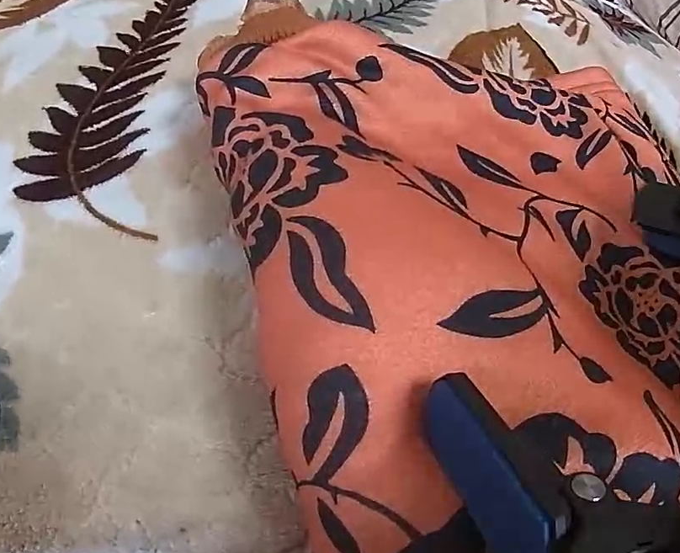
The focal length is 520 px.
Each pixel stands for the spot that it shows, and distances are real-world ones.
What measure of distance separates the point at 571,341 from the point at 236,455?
102 millimetres

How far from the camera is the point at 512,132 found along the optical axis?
21.1cm

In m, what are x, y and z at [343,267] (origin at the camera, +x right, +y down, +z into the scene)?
(0.001, -0.002, 0.131)

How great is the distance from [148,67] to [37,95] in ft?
0.202

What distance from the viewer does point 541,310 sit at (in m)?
0.137

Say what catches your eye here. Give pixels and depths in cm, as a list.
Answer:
- orange floral garment (464, 259): 13.8 cm

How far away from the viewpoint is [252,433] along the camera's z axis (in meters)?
0.151

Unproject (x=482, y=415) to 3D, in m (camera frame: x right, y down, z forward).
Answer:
(0.029, 0.027, 0.098)

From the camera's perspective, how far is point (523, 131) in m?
0.213

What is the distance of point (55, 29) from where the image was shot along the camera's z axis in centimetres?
24.9

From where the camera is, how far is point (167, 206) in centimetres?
19.3

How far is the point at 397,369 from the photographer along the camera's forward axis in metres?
0.117

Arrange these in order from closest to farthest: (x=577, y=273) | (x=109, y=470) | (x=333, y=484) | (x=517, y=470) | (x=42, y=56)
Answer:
(x=517, y=470)
(x=333, y=484)
(x=109, y=470)
(x=577, y=273)
(x=42, y=56)

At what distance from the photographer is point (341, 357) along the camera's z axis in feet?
0.393

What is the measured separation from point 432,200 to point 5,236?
0.153 meters

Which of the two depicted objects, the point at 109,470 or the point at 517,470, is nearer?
the point at 517,470

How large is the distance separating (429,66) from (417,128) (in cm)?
3.4

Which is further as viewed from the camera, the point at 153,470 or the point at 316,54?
the point at 316,54
